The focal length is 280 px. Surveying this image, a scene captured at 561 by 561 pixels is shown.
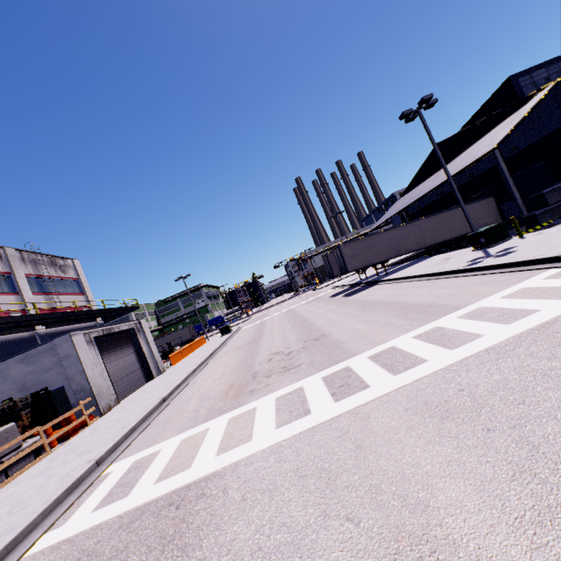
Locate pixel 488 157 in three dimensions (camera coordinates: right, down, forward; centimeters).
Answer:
(1869, -1106, 2519)

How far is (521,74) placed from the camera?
2144 centimetres

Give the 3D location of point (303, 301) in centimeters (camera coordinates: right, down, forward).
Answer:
(334, 309, 4038)

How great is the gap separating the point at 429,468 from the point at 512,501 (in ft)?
2.86

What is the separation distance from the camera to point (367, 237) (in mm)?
25766

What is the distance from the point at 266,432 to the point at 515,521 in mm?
4470

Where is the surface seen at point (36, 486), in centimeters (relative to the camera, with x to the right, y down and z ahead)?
(-708, 599, 813)

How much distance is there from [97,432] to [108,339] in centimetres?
871

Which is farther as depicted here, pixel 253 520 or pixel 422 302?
pixel 422 302

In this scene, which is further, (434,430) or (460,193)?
(460,193)

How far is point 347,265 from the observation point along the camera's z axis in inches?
1008

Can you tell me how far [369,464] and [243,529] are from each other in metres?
1.88

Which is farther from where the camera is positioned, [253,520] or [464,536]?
[253,520]

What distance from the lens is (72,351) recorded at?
1526 centimetres

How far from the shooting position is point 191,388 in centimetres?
1388

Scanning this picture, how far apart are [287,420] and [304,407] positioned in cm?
52

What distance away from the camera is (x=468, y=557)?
235 centimetres

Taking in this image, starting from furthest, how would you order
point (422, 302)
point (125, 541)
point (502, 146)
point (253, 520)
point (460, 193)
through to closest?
point (460, 193) > point (502, 146) > point (422, 302) > point (125, 541) > point (253, 520)

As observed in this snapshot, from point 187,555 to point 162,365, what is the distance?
22.3m

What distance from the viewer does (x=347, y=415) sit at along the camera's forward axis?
5371 mm

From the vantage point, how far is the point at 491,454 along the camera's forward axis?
10.6 feet

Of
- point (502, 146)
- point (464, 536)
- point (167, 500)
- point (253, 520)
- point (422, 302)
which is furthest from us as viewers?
point (502, 146)

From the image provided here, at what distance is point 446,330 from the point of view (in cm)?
745
